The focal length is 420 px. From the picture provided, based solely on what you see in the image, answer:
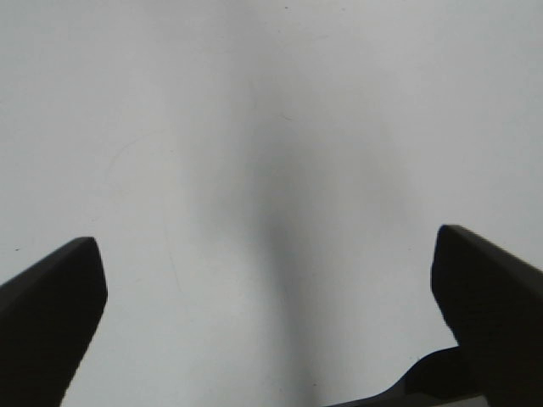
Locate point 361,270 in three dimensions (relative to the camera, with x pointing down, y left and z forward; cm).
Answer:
(6.6, -7.0, 32.1)

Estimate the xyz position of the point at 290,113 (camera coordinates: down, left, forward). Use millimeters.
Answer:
(-56, -16, 327)

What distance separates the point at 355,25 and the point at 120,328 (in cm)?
29.3

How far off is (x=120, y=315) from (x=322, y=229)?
0.166m

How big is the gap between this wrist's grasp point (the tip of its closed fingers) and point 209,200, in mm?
208

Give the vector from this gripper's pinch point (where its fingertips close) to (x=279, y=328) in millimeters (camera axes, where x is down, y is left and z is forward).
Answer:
(77, -7, 197)

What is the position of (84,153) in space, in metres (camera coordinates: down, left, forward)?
(-0.024, 0.142, 0.323)

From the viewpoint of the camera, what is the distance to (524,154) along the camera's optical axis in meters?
0.328

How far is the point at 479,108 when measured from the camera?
1.080 ft

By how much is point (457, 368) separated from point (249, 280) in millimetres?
178

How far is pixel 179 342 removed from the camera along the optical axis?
31.6 centimetres

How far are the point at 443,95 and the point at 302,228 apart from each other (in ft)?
0.497

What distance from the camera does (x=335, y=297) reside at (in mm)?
320

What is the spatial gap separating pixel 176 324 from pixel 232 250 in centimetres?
6.9

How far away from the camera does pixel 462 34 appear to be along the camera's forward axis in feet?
1.088

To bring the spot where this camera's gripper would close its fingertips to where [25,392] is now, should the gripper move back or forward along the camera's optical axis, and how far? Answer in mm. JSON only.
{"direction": "back", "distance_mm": 37}

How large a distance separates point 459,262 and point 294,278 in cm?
21.9

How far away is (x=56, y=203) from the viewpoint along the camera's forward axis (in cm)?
32.1

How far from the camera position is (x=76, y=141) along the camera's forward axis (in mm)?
324

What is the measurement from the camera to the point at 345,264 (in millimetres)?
322

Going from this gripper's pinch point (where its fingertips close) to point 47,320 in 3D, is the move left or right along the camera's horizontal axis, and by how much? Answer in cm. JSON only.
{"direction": "left", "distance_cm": 4.9}

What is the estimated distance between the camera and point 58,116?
32.5 centimetres
